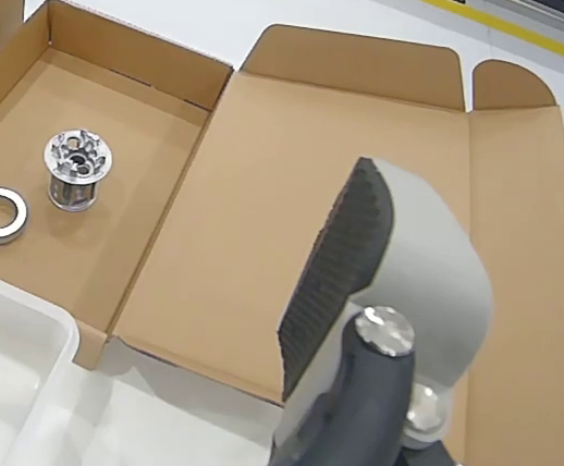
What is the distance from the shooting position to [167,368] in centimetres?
41.3

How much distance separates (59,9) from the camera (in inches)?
19.17

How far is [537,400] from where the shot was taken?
14.07 inches

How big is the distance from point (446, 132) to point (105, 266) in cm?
30.4

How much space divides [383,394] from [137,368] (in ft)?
1.16

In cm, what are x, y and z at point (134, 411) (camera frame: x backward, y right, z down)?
(-38.9, -10.6, 13.4)

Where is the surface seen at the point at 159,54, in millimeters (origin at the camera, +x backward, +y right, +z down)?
(-514, -119, -168)

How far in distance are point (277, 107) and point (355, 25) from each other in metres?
1.17

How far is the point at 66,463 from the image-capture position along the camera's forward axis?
35.4cm

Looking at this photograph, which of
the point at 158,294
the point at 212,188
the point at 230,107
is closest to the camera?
the point at 158,294

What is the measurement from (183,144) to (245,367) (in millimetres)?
247

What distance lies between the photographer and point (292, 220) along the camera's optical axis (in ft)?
1.36

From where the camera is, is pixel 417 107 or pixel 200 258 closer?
pixel 200 258

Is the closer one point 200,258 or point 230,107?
point 200,258

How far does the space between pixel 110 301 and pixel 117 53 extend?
268 mm

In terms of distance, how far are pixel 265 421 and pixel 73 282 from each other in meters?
0.17

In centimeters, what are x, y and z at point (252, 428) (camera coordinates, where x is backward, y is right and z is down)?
(-41.7, -2.6, 14.5)

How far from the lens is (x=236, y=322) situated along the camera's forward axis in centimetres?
35.7

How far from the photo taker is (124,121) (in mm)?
507

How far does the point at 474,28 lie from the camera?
1.74 m

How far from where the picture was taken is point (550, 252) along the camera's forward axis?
0.41 meters

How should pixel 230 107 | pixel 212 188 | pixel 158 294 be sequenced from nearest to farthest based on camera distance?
pixel 158 294, pixel 212 188, pixel 230 107
